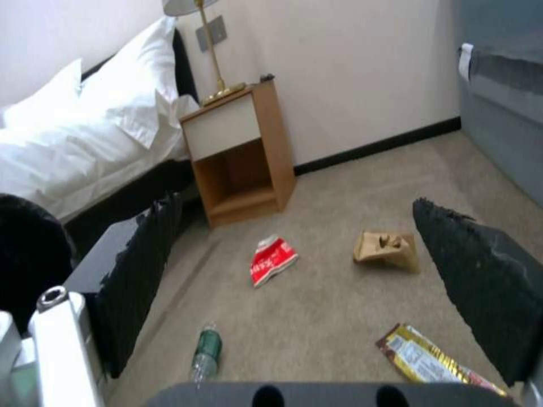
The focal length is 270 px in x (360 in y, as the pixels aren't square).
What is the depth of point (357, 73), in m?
1.377
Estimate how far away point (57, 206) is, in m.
0.786
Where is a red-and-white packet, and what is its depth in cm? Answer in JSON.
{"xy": [274, 256], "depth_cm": 91.4}
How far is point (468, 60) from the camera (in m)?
0.960
